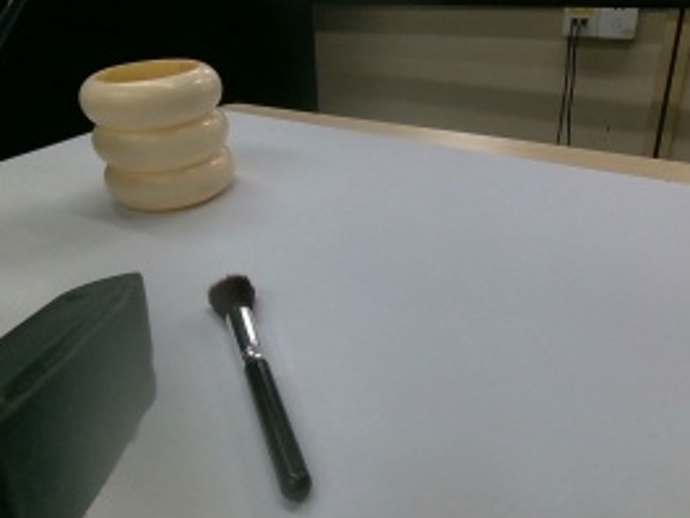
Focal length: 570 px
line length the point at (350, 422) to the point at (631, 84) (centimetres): 141.2
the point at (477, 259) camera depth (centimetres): 34.4
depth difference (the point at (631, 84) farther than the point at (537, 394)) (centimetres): 111.3
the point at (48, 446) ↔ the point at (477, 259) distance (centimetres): 30.4
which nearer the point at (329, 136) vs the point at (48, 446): point at (48, 446)
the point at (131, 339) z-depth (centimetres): 8.0
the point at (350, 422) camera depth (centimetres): 23.9
